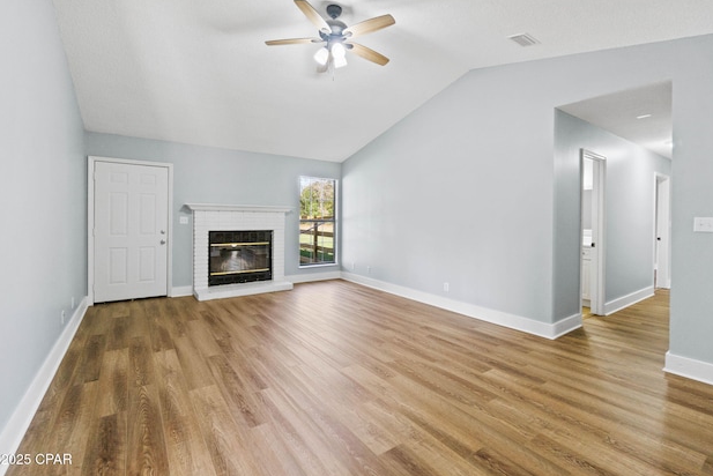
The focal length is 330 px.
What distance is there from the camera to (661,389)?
253cm

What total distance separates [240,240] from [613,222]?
18.9 feet

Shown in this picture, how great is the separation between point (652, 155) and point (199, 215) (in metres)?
7.47

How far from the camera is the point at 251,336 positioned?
3610mm

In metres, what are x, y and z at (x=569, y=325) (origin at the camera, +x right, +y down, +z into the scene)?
(2.46, 1.01, 3.84)

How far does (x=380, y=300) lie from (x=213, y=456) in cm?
362

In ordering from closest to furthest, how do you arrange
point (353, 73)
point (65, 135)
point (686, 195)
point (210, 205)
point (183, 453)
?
point (183, 453) < point (686, 195) < point (65, 135) < point (353, 73) < point (210, 205)

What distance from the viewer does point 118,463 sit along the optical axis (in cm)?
172

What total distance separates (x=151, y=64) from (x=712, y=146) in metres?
5.29

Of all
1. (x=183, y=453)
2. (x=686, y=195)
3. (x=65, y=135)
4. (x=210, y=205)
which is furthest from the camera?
(x=210, y=205)

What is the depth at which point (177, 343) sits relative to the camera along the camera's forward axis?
3389 mm

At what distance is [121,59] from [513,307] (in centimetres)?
516

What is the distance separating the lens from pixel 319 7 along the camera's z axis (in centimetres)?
300

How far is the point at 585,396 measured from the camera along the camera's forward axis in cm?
242

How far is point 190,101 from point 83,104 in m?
1.24

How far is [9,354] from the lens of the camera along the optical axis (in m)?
1.82

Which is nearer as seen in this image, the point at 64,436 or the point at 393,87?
the point at 64,436

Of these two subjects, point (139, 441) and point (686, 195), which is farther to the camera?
point (686, 195)

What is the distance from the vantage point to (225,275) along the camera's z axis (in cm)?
570

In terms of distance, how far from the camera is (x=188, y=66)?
3724mm

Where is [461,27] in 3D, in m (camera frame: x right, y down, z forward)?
(1.02, -2.04, 3.19)

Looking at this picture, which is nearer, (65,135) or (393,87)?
(65,135)

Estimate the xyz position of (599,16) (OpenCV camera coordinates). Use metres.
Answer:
(1.96, -1.79, 2.66)
